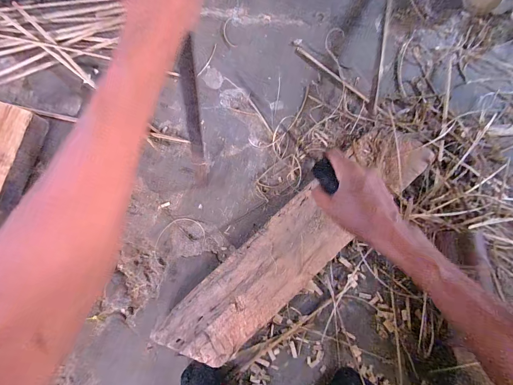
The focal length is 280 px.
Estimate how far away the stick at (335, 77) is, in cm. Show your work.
Endpoints: (294, 46), (368, 102)
Real span: about 19.5 cm
Apparent span = sqrt((368 - 294)^2 + (102 - 46)^2) = 93 px
Distance from the camera = focal length * real span / apparent span = 280 * 19.5 / 93 = 58.7 cm
